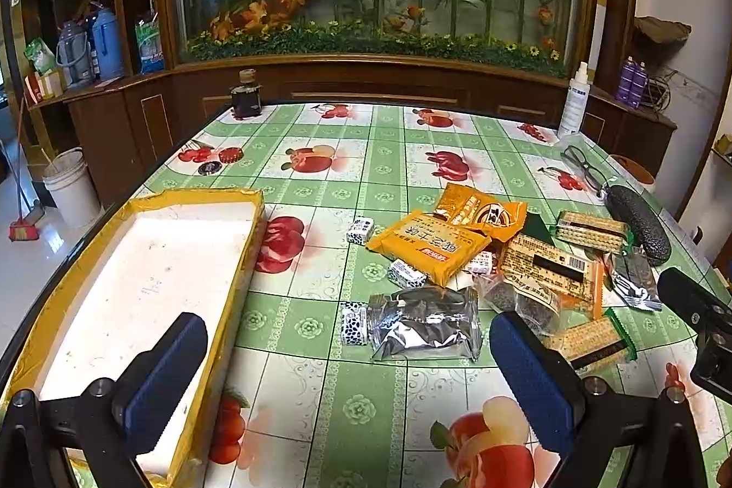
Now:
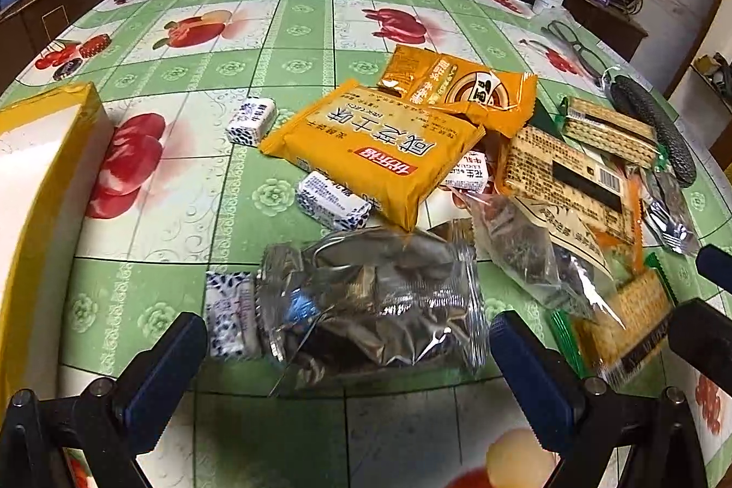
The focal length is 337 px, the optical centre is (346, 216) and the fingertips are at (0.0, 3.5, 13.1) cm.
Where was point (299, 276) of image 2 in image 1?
[389, 305]
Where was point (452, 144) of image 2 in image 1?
[470, 247]
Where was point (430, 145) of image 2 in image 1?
[458, 247]
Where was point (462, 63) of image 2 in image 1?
[484, 198]
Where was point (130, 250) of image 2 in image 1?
[289, 291]
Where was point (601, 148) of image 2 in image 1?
[581, 244]
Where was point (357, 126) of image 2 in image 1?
[420, 237]
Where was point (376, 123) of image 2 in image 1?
[431, 235]
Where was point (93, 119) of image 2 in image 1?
[262, 215]
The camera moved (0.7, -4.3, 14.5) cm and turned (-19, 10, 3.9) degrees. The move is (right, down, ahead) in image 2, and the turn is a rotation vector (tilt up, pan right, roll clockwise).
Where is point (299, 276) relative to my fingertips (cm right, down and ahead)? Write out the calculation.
Same point in image 1: (389, 305)
Lens distortion: small
Without the rotation = (389, 305) rotated by (19, -10, -3.9) degrees = (331, 190)
Disparity in y = 190 - 276 = -86 px
Pixels from centre = 190 - 216 = -26 px
Depth = (focal length × move down - pixels from centre × move ahead) / disparity = (337 × (-4.3) - (-26) × 14.5) / (-86) = (-1449.1 - (-377)) / (-86) = -1072.1 / (-86) = 12.5 cm
Right of the camera = (x - centre x) × depth / focal length = (299 - 346) × 12.5 / 337 = -1.7 cm
Down from the camera = (y - centre y) × depth / focal length = (276 - 216) × 12.5 / 337 = 2.2 cm
Offset = (right, down, depth) - fingertips = (-1.7, 2.2, 12.5) - (0.0, 3.5, 13.1) = (-1.7, -1.3, -0.6) cm
Between the fingers? maybe
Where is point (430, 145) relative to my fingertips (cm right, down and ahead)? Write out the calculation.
Same point in image 1: (458, 247)
Lens distortion: too large to triangulate
Depth by eye ≈ 15.3 cm
Right of the camera = (x - centre x) × depth / focal length = (430 - 346) × 15.3 / 337 = 3.8 cm
Down from the camera = (y - centre y) × depth / focal length = (145 - 216) × 15.3 / 337 = -3.2 cm
Offset = (right, down, depth) - fingertips = (3.8, -3.2, 15.3) - (0.0, 3.5, 13.1) = (3.8, -6.7, 2.2) cm
Between the fingers? no
